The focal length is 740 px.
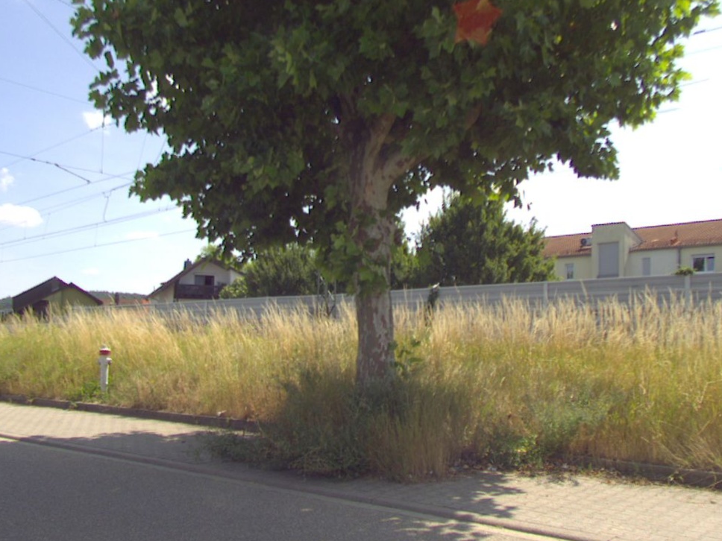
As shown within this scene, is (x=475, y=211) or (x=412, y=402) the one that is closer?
(x=412, y=402)

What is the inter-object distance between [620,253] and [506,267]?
17008 mm

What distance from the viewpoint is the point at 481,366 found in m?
10.5

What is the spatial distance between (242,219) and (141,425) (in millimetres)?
4899

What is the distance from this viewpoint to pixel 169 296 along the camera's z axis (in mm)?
72185

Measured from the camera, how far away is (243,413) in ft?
36.4

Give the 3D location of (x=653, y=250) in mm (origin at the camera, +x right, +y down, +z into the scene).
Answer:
(18120, -1186, 48245)

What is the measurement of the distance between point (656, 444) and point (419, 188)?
5020mm

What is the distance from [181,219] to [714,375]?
6.76 metres

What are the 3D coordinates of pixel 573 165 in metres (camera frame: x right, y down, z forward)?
(2.38, -1.15, 8.74)

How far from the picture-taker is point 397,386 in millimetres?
8154

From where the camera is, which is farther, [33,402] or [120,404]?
[33,402]

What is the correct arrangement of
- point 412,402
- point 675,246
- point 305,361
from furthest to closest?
point 675,246
point 305,361
point 412,402

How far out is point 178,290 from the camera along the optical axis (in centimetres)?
7046

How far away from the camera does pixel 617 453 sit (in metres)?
7.78

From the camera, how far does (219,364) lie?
13.2 meters

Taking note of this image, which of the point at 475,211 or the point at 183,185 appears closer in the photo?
the point at 183,185

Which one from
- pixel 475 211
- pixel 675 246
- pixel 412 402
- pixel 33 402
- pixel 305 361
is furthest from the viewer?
pixel 675 246

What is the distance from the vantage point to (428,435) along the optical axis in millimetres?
7512

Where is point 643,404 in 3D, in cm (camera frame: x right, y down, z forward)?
(302, 141, 819)

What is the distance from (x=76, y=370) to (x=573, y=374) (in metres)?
10.1

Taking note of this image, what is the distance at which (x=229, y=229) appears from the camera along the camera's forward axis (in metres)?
9.65

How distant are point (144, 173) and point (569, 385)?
5879 millimetres
